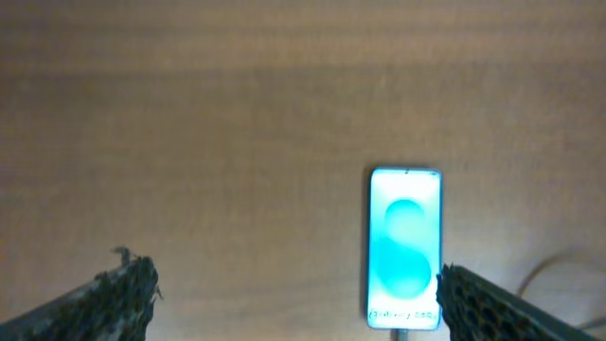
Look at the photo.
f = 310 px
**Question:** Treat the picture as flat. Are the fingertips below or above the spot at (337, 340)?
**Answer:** above

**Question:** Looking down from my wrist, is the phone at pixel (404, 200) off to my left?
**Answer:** no

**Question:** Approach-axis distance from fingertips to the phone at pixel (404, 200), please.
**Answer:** ~0.200 meters

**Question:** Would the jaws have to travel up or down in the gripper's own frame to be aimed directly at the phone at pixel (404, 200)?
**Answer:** down

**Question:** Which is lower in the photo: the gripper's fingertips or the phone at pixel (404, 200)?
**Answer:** the gripper's fingertips

